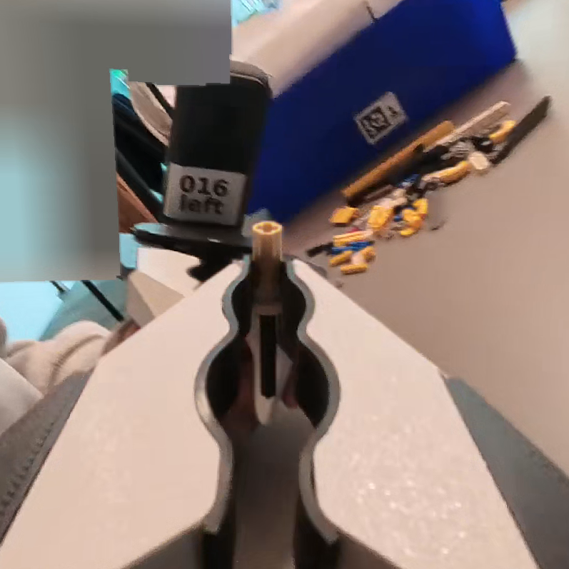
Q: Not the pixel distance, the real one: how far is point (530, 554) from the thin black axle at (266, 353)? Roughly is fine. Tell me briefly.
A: About 0.10 meters.
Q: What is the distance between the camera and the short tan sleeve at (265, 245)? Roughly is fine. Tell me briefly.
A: Looks like 0.14 meters.
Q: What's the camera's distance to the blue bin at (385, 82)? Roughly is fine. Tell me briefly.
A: It's about 0.53 meters away.
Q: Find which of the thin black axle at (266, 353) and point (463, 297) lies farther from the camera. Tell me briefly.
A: Looks like point (463, 297).
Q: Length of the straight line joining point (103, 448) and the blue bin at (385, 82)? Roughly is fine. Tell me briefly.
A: 0.50 meters or so.
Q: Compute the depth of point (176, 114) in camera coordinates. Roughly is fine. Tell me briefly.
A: Maybe 0.28 meters.
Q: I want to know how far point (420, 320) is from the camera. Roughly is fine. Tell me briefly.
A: I'd estimate 0.31 meters.
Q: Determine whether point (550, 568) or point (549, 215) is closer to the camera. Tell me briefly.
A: Point (550, 568) sits closer.
